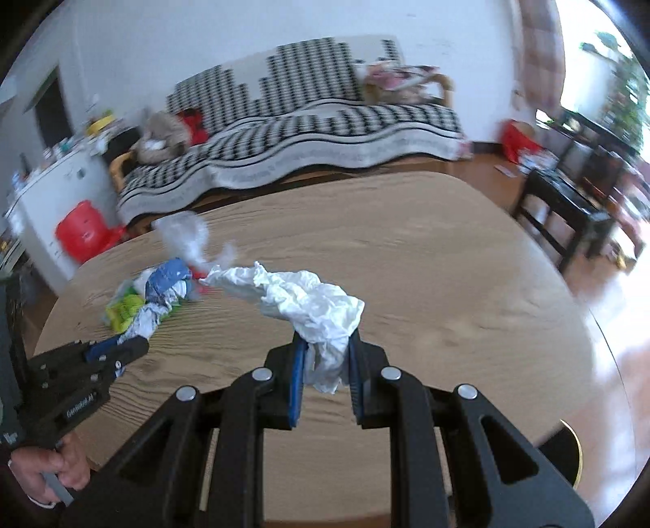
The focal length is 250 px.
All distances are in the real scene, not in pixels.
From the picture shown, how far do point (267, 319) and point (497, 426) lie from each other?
26.7 centimetres

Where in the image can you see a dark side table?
(569,207)

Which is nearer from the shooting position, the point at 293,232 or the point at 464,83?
the point at 293,232

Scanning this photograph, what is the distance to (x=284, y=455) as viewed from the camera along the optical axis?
17.1 cm

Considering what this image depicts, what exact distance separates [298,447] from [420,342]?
0.155 metres

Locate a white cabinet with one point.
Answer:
(53, 183)

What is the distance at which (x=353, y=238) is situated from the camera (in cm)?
36.5

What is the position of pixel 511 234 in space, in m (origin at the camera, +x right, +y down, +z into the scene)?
(0.294, -0.050, 0.314)

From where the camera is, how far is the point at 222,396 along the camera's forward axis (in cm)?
6.9

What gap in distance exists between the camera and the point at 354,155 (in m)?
0.894

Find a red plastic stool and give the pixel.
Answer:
(83, 234)

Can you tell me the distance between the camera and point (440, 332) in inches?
9.21

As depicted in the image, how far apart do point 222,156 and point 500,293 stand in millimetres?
1013

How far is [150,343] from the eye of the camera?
0.918ft

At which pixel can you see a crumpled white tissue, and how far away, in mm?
[309,301], 109 mm

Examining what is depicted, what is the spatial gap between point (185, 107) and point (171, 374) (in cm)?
157.4

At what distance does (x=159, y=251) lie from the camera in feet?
1.477

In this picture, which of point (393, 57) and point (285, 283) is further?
point (393, 57)

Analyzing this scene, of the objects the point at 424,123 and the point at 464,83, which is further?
the point at 464,83

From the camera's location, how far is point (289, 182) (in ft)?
3.143

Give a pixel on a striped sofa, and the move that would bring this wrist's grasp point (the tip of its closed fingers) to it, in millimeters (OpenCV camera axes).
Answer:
(309, 118), offset (-70, -658, 787)

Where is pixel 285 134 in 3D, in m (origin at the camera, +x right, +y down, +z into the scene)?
(-0.157, -0.510, 0.864)
